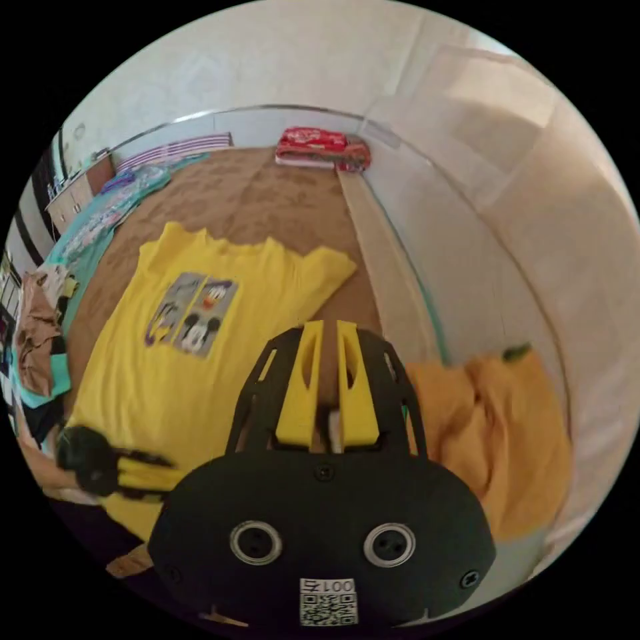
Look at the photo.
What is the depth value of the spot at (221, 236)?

The spot at (221, 236) is at a depth of 51.0 centimetres.

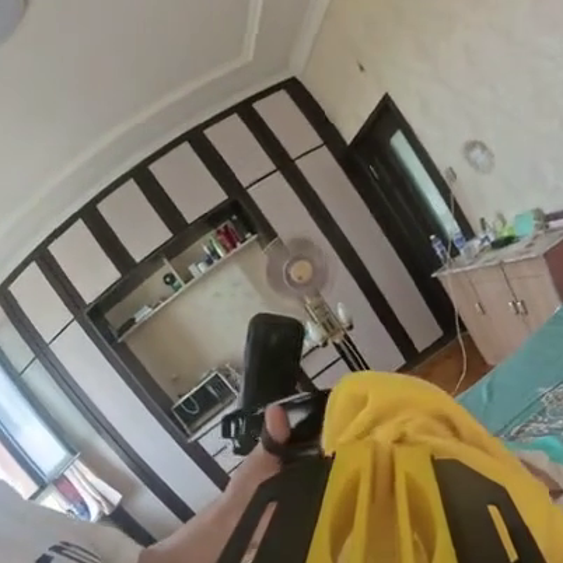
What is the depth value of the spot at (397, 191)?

The spot at (397, 191) is at a depth of 398.9 centimetres.

